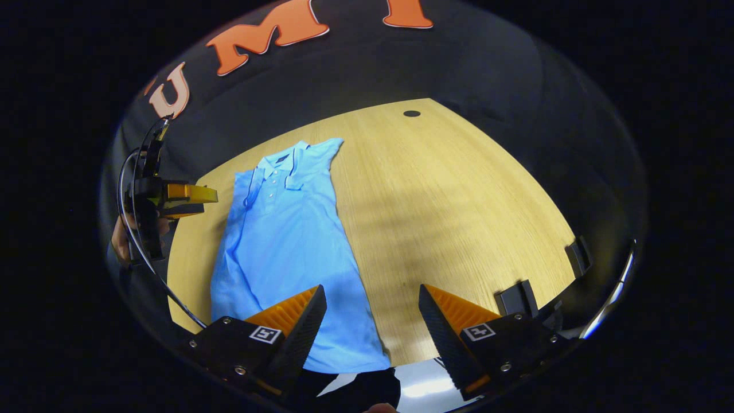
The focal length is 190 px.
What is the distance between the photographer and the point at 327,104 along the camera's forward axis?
510 millimetres

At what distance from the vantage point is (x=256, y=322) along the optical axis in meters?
0.075

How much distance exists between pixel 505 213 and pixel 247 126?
77.0 cm

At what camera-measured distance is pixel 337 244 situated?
262mm

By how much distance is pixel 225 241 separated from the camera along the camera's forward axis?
0.294m

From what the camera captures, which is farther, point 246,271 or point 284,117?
point 284,117

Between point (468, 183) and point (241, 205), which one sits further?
point (241, 205)

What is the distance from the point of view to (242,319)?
198mm

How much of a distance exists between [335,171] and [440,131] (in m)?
0.290

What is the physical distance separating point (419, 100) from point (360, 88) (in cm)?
23.4

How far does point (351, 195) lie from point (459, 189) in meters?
0.189

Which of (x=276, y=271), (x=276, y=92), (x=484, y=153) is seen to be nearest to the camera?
(x=276, y=271)

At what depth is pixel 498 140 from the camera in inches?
21.40

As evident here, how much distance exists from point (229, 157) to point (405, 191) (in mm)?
710

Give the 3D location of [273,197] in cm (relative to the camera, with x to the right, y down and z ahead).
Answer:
(-20.2, -3.5, 35.7)

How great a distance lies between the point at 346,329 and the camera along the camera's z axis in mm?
185

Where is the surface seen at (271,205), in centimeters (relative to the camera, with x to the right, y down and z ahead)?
(-20.0, -1.5, 34.4)

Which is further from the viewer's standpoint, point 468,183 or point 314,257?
point 468,183

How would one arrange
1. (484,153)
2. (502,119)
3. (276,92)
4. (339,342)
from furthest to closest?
(502,119) → (276,92) → (484,153) → (339,342)

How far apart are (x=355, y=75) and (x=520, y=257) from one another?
64.7 centimetres

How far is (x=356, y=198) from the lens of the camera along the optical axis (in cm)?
31.6

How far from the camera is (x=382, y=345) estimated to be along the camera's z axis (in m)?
0.169

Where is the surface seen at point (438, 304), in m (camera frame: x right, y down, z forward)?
(0.048, 0.071, 0.103)
